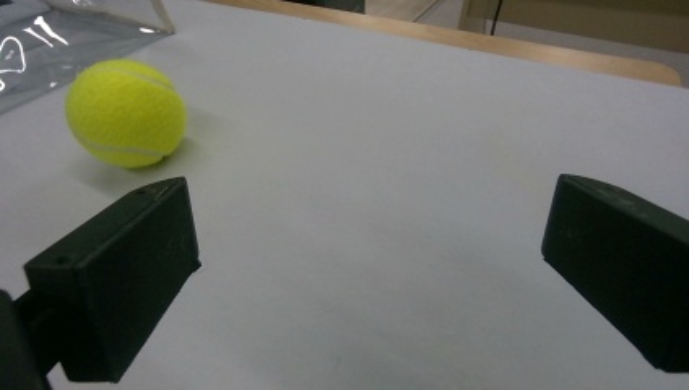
**Question:** Is the spot at pixel (179, 312) located more distant from the camera compared to the spot at pixel (368, 195)? Write 1 for yes and 0 for no.
**Answer:** 0

**Question:** I want to know how far the spot at pixel (350, 75) is from the camera. [centimeters] Tell me briefly.
**Answer:** The depth is 32.5 cm.

**Question:** How far away does the spot at pixel (584, 361) sit from the point where this was shot in centimeters? Tell me briefly.
**Answer:** About 14.5 cm.

**Question:** Measure the straight-line distance from the spot at pixel (584, 361) to the spot at pixel (350, 75). [centimeters] Tell me briefly.
**Answer:** Best guess: 27.1 cm.

**Question:** Please identify which of the spot at pixel (124, 122) and the spot at pixel (571, 96) is nearest the camera. Tell me briefly.
**Answer:** Closer: the spot at pixel (124, 122)

**Question:** what is distance of the spot at pixel (241, 166) to the camera
[centimeters] Tell me briefly.
**Answer:** Around 23.9 cm.

**Question:** Distance between the spot at pixel (571, 96) and the spot at pixel (241, 166) please
[centimeters] Tell me briefly.
**Answer:** Approximately 26.8 cm.

